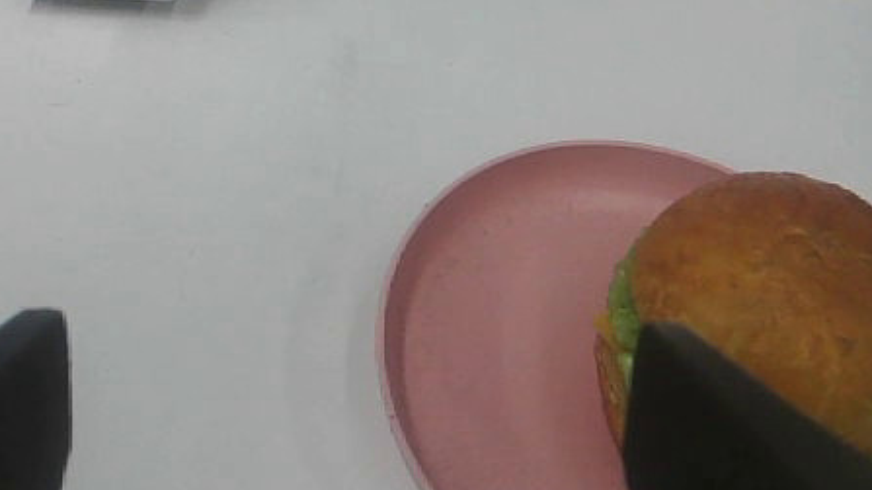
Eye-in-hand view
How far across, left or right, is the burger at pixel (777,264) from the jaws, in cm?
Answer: Around 13.7 cm to the right.
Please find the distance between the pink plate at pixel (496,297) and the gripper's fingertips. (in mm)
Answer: The fingertips are 303 mm from the pink plate at pixel (496,297).
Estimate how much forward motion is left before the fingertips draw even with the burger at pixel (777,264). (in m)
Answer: Close to 0.175 m.
